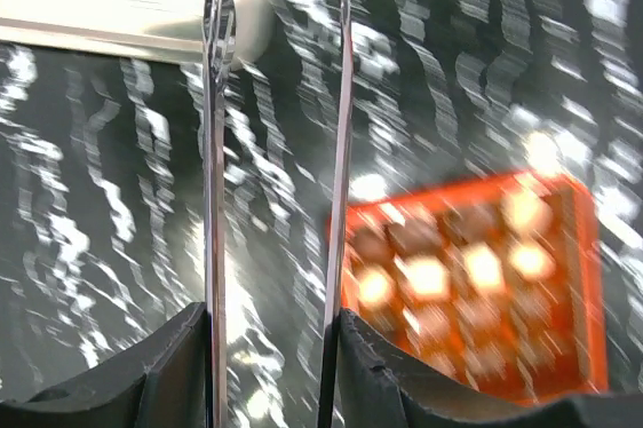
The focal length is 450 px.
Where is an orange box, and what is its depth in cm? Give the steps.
Location: (476, 274)
Edge pixels: (342, 302), (600, 282)
Size in pixels = √((600 - 342)² + (302 - 282)²) = 259 px
Physical size ≈ 19.6 cm
Distance = focal length × physical size / size in pixels = 450 × 19.6 / 259 = 34.1 cm
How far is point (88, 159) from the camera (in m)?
0.390
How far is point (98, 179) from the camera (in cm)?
39.3
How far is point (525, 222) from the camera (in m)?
0.354
